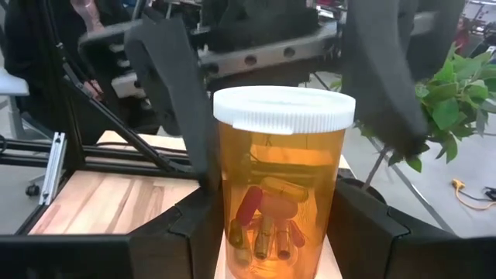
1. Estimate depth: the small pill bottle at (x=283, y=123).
Somewhere near 6.6 cm.
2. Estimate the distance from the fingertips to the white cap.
About 5.1 cm straight-line.
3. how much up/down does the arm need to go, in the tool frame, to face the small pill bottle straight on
3.7 cm up.
